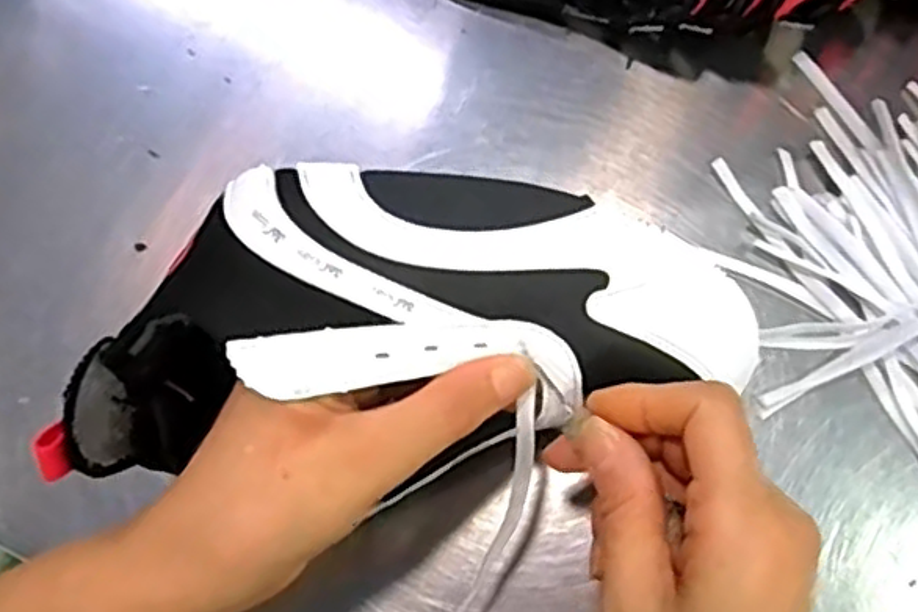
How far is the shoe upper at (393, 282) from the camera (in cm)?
28.1
